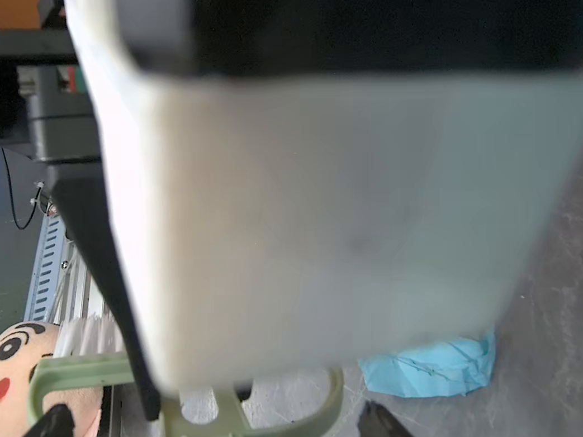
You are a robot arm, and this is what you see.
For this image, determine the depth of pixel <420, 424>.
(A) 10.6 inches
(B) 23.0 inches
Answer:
(A) 10.6 inches
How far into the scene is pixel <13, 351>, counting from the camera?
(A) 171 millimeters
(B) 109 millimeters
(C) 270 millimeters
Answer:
(C) 270 millimeters
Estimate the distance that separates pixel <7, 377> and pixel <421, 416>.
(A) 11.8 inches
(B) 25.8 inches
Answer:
(A) 11.8 inches
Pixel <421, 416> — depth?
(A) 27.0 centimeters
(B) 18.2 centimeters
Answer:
(A) 27.0 centimeters
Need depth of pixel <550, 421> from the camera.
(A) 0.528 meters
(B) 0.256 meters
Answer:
(B) 0.256 meters
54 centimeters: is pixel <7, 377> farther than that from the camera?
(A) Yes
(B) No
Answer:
(B) No
